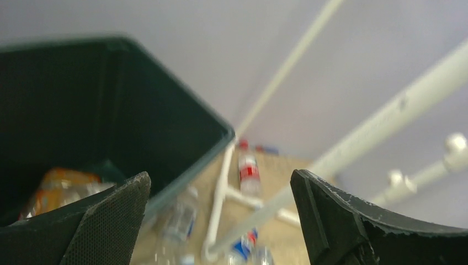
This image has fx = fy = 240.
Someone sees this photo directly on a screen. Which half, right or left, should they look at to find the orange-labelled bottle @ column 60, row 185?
left
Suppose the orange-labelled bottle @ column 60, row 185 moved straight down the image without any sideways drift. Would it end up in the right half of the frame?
no
